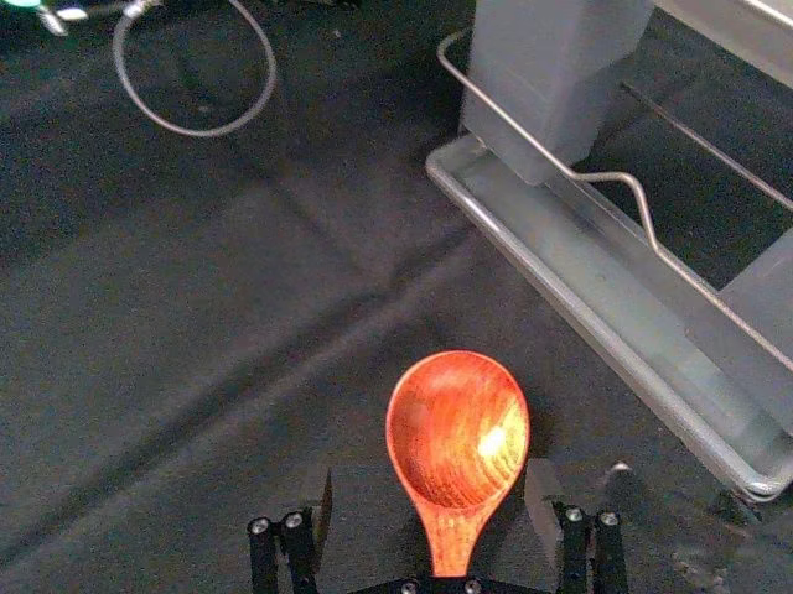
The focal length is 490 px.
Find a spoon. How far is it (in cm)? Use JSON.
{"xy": [459, 413], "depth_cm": 21.5}
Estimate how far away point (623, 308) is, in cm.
25.3
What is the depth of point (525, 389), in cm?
24.3
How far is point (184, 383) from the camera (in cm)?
24.5
